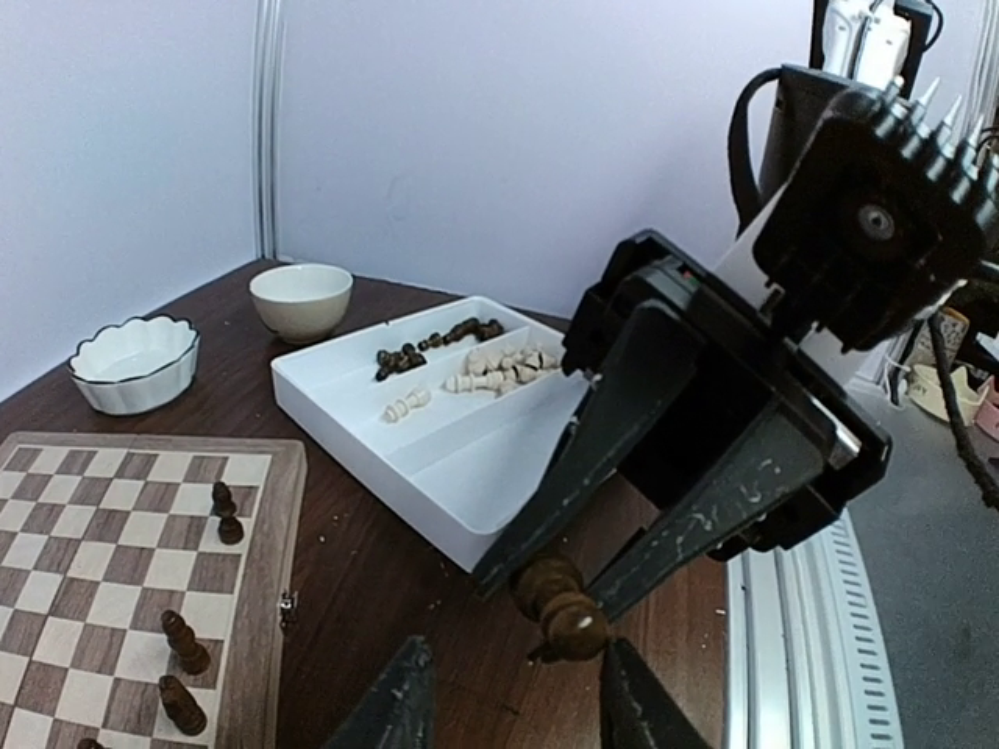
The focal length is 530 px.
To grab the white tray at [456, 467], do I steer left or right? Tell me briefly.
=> Left, that's it.
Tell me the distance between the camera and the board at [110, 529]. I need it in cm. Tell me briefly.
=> The camera is 26.4 centimeters from the board.
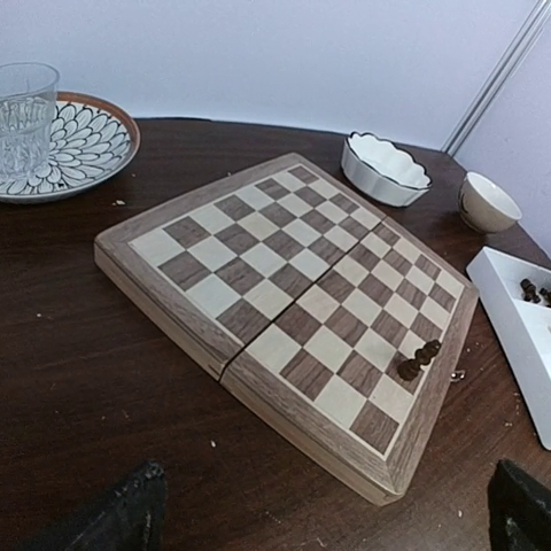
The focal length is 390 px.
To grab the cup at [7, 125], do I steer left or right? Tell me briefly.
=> Left, that's it.
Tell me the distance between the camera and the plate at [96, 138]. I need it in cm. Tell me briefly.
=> The camera is 34.9 centimeters from the plate at [96, 138].
